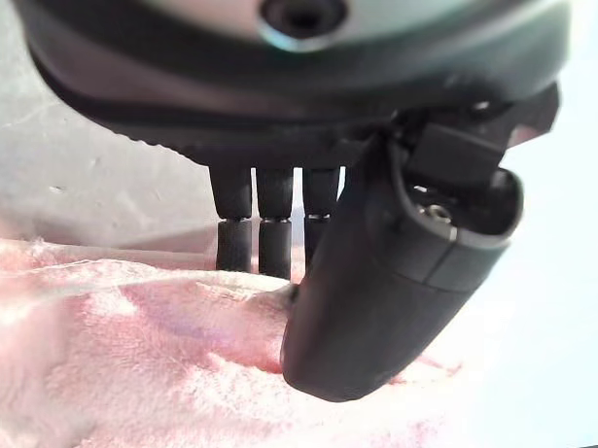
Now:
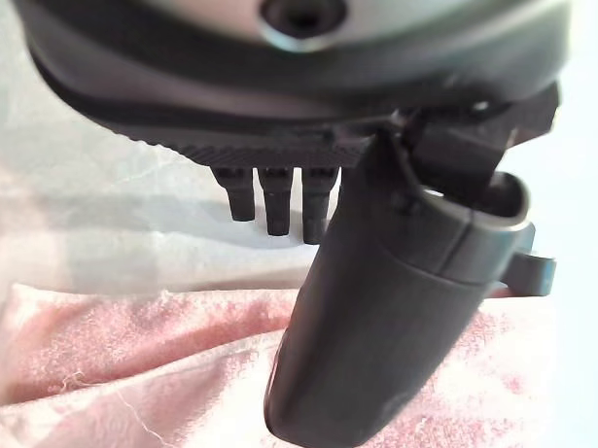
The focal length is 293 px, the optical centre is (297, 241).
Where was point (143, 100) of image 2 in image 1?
on the gripper
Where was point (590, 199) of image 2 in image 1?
out of view
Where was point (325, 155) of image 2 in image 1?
on the gripper
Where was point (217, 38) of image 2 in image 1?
on the gripper
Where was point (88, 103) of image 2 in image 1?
on the gripper
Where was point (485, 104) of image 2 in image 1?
on the gripper
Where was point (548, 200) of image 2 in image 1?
out of view
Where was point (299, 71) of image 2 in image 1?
on the gripper
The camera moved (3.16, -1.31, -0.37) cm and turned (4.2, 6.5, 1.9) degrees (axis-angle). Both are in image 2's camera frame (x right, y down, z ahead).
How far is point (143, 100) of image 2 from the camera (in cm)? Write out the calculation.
In image 1: it moves with the camera, so can't triangulate
Depth by eye ≈ 4.8 cm
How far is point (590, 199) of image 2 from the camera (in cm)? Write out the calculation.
In image 1: out of view, so can't triangulate
Depth by eye ≈ 16.9 cm
